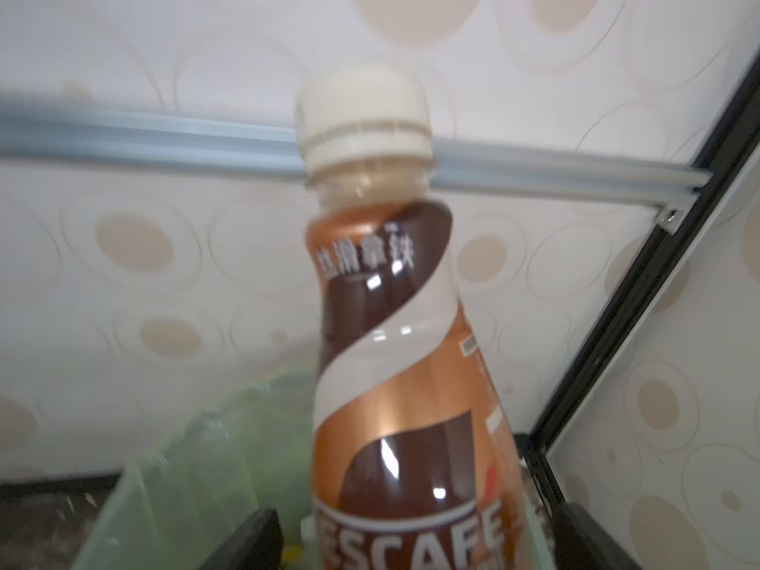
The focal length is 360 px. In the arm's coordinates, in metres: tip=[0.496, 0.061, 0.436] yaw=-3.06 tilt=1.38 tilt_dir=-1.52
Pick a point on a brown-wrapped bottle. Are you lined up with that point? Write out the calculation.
Brown-wrapped bottle: at (423, 535)
Where the gripper would land if lowered straight down: (413, 524)
Error right in the picture: about 0.001 m
Error up in the picture: about -0.007 m
Picture right, in the arm's axes = (cos(yaw), sin(yaw)) = (cos(-3.06), sin(-3.06)) = (-0.997, -0.082)
Picture up, in the arm's axes = (-sin(yaw), cos(yaw)) = (0.082, -0.997)
Move = error right * picture right + error up * picture up = 0.001 * (-0.997, -0.082) + (-0.007) * (0.082, -0.997) = (-0.002, 0.007) m
New position = tip + move = (0.496, 0.061) + (-0.002, 0.007) = (0.494, 0.068) m
Distance to move = sqrt((-0.002)^2 + 0.007^2) = 0.007 m
Lined up (within 0.02 m)? 0.007 < 0.02, so yes
